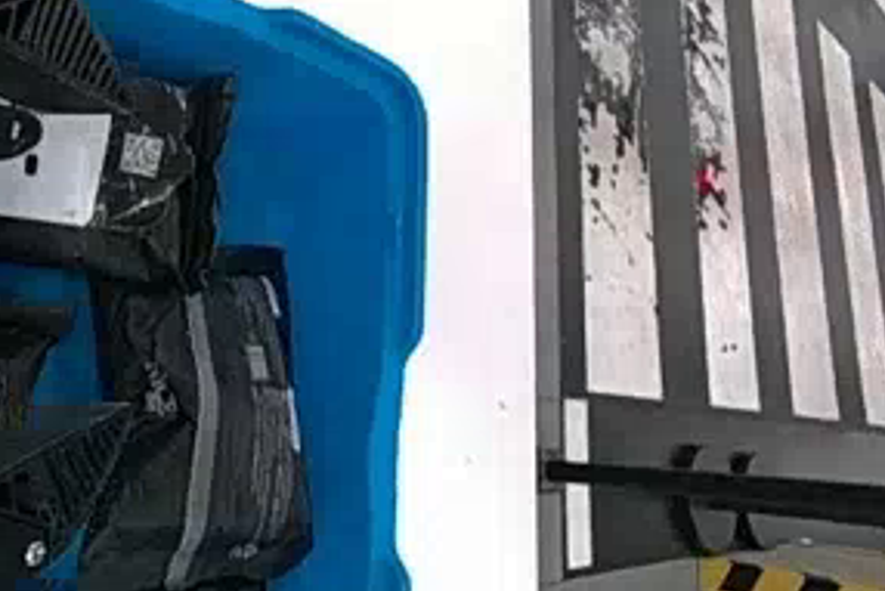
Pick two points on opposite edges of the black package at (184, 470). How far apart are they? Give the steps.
Real size ≈ 10.7 cm
Edges: (165, 291), (197, 583)
Size in pixels = √((197 − 165)² + (583 − 291)²) = 294 px
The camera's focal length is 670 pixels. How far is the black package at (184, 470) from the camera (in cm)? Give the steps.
Distance from the camera = focal length × real size / size in pixels = 670 × 10.7 / 294 = 24.4 cm
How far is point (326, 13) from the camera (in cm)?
37.3
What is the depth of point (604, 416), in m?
1.857
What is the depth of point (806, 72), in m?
3.590
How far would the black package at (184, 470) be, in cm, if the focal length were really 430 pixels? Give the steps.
Distance from the camera = focal length × real size / size in pixels = 430 × 10.7 / 294 = 15.6 cm
